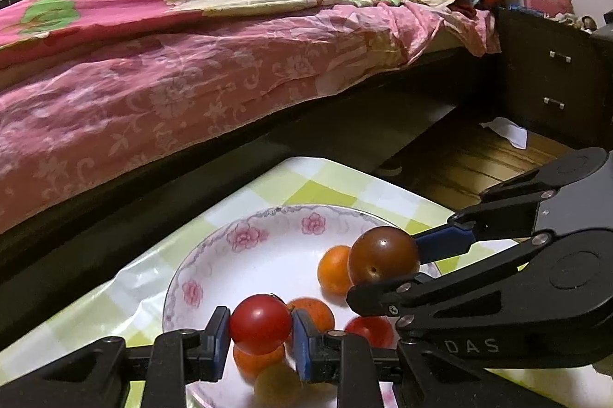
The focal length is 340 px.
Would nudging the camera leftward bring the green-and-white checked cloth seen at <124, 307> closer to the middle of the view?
yes
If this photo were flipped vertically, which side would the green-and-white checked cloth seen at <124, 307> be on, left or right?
left
